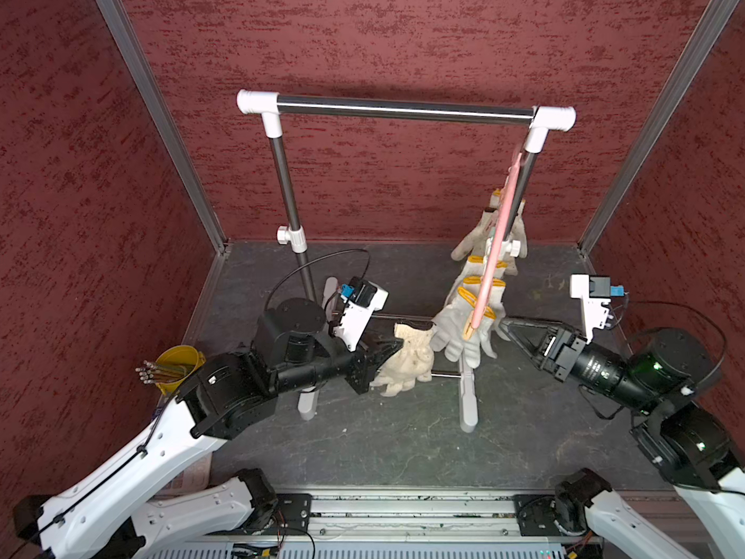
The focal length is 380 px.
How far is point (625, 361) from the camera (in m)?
0.47
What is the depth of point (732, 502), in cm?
40.5
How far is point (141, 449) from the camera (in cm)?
39.9
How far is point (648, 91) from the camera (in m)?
0.90
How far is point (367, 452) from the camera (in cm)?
83.4
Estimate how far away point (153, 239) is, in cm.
92.4
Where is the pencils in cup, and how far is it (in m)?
(149, 373), 0.754 m
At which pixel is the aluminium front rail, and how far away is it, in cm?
(393, 515), 76.6 cm
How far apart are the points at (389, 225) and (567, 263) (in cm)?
56.6
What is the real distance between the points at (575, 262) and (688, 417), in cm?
81.2
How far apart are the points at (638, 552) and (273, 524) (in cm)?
61.8
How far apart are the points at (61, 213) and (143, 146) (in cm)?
29.9
